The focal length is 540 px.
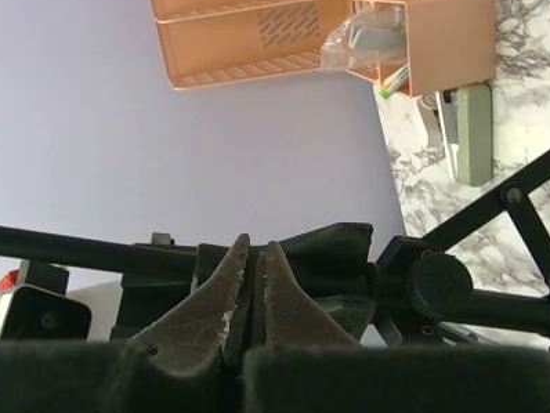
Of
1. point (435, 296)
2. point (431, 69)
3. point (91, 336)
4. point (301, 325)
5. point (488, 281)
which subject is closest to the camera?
point (301, 325)

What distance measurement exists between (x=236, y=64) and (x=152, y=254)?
1.931ft

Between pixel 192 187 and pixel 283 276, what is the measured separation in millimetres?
684

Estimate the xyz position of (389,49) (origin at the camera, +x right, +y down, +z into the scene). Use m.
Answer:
(0.099, -0.136, 0.460)

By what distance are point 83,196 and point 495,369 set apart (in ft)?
2.55

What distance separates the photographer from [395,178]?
0.78 meters

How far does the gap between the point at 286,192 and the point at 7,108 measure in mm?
404

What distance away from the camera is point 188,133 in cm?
77.6

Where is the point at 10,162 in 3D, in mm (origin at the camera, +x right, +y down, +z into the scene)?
(-358, -60, 733)

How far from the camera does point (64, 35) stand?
0.73m

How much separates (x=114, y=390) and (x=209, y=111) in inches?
29.98

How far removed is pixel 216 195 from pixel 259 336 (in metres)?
0.71

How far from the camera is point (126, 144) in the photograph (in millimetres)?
761

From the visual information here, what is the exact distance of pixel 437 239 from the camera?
19.8 centimetres

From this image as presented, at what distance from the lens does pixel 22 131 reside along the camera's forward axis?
28.86 inches

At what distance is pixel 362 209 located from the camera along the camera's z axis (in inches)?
32.99

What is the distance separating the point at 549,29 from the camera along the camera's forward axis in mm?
415

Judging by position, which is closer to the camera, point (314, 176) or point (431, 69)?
point (431, 69)

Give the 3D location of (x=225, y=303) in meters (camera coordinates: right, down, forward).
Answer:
(-0.009, 0.017, 0.099)

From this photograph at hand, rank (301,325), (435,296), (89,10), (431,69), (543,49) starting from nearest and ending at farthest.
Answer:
(301,325)
(435,296)
(543,49)
(431,69)
(89,10)

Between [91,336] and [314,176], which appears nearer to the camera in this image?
[91,336]

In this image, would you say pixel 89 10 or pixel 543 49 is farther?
pixel 89 10

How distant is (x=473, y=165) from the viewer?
1.747 ft
